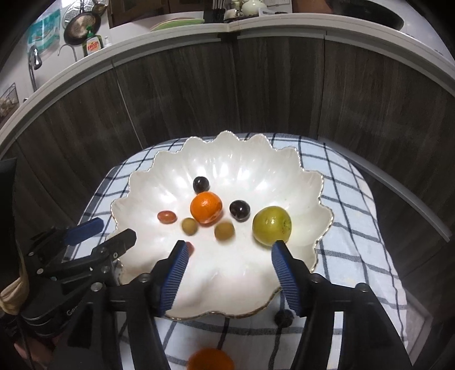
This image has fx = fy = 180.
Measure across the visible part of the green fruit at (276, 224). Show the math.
Physical span ~ 4.8 cm
Edges: (252, 231), (291, 220)
Span in the image = sqrt((291 - 252)**2 + (231 - 220)**2) = 41 px
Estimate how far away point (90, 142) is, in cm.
40.5
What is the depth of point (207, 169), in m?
0.306
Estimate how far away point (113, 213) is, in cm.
20.3
